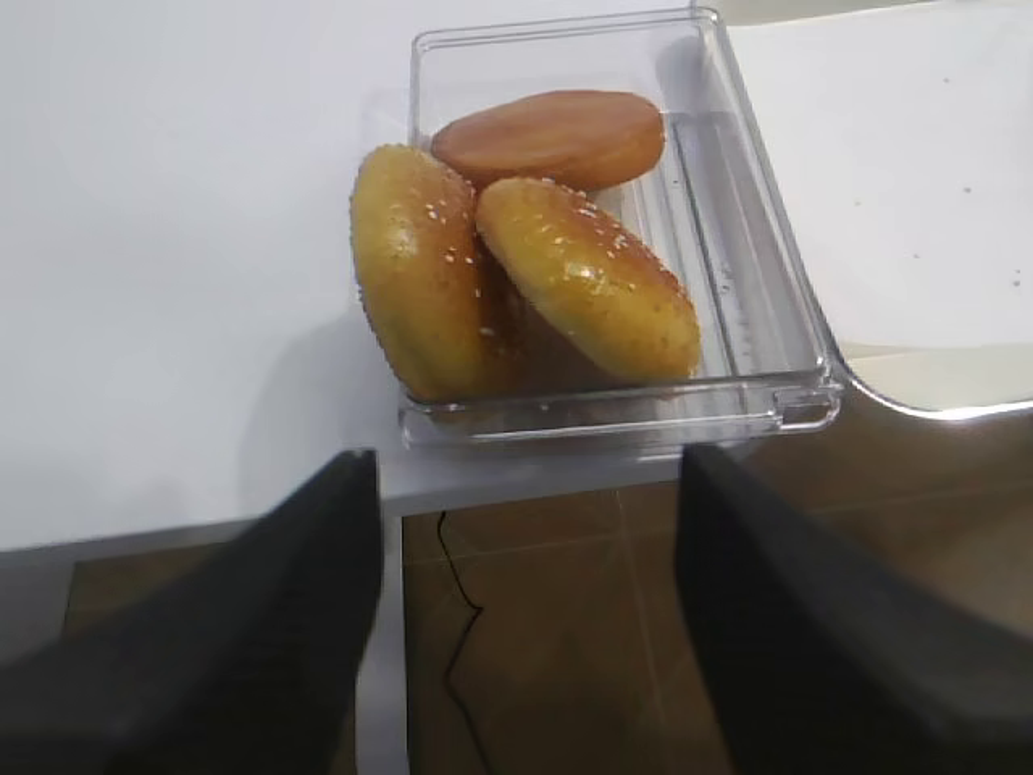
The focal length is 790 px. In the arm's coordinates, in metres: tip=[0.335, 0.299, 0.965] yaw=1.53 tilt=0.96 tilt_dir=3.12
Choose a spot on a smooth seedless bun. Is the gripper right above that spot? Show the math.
Smooth seedless bun: at (547, 136)
Spot straight below the gripper: (534, 703)
Gap right in the image: about 0.010 m
Gap up in the image: about 0.196 m
Image right, in the arm's axes = (cos(yaw), sin(yaw)) = (cos(1.53), sin(1.53)) = (0.041, 0.999)
Image up, in the arm's axes = (-sin(yaw), cos(yaw)) = (-0.999, 0.041)
Move = gap right * image right + gap up * image up = 0.010 * (0.041, 0.999) + 0.196 * (-0.999, 0.041) = (-0.195, 0.018) m
Goal = tip + move = (0.335, 0.299) + (-0.195, 0.018) = (0.140, 0.317) m
Length of the move = sqrt((-0.195)^2 + 0.018^2) = 0.196 m
Lined up (within 0.02 m)? 0.196 >= 0.02, so no
